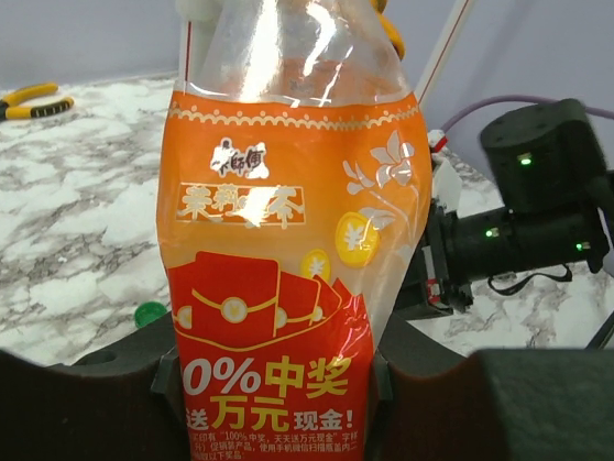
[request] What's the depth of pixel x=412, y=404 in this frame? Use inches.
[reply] Somewhere near 1.9 inches.
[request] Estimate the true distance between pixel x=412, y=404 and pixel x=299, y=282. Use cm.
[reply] Roughly 3.1 centimeters.
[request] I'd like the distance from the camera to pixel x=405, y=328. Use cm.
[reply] Roughly 9.4 centimeters from the viewpoint.
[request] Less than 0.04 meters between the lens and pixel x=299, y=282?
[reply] No
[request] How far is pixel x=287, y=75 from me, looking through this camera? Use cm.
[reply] Somewhere near 8.2 centimeters.
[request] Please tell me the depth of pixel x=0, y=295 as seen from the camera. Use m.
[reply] Looks like 0.395 meters.
